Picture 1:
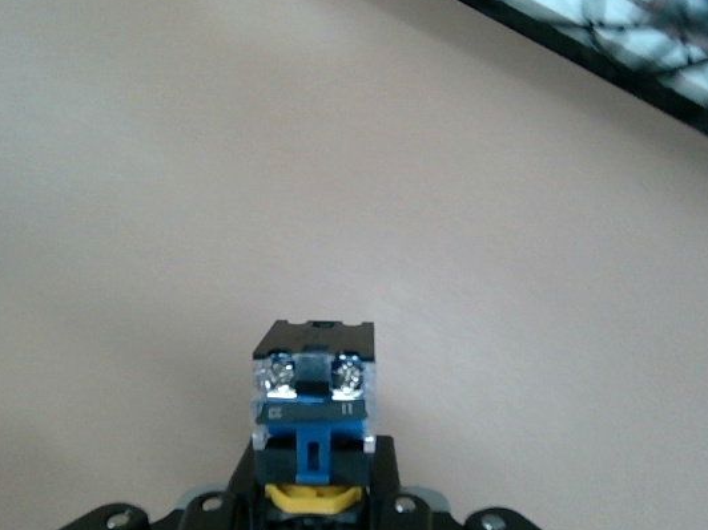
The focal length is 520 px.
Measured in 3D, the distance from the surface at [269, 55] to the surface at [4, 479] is 37.9 centimeters.
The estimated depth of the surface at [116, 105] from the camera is 41.5 centimeters.
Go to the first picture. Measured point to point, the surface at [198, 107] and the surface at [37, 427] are 27.1 centimeters apart.
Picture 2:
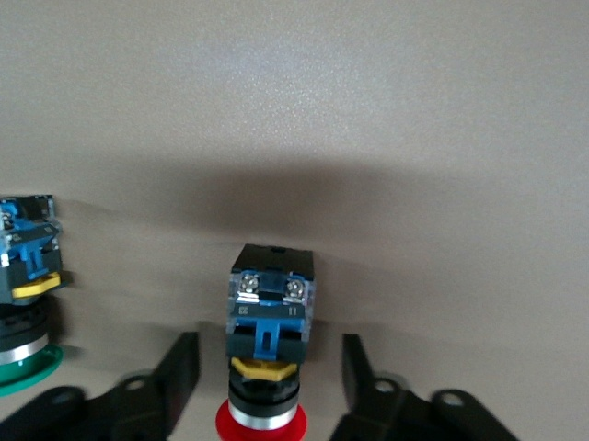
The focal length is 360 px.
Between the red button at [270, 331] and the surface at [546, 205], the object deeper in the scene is the surface at [546, 205].
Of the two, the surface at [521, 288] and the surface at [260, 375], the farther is the surface at [521, 288].
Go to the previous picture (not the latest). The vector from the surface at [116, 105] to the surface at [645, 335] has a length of 44.2 centimeters.
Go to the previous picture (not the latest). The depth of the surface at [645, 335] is 36.9 centimeters.
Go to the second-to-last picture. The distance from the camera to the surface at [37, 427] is 37.5 centimeters.
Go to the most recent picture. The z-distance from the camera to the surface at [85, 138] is 14.6 centimeters.
